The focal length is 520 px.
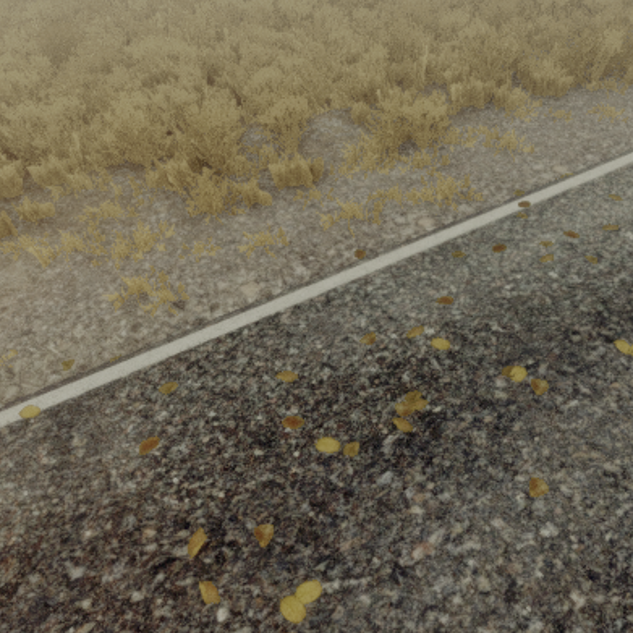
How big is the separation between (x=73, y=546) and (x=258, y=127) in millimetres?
5809

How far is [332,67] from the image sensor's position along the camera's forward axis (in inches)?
328

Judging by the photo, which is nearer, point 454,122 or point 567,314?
point 567,314

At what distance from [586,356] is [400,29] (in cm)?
684

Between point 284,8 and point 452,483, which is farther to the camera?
point 284,8

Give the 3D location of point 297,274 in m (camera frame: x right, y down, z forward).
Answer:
(-0.15, -0.39, 5.08)

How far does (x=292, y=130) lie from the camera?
6566 mm

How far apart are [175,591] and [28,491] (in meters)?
1.28

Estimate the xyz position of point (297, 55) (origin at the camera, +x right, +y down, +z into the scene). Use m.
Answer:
(-0.23, -4.00, 8.30)

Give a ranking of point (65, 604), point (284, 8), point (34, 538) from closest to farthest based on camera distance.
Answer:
point (65, 604) < point (34, 538) < point (284, 8)

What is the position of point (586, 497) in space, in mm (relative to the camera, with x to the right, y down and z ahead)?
(1688, 1129, 2976)

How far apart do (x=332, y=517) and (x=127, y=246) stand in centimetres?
365

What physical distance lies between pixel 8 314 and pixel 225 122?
313 centimetres

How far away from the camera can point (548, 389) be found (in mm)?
3577

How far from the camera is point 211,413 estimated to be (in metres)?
3.82

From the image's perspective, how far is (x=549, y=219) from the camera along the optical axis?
508cm

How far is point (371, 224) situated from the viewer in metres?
5.58

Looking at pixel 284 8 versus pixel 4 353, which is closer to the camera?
pixel 4 353

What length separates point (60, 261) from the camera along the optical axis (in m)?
5.58

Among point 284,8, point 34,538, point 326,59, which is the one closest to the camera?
point 34,538

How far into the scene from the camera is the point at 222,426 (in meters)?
3.73

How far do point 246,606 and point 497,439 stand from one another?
1841mm

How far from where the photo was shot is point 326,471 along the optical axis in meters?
3.35
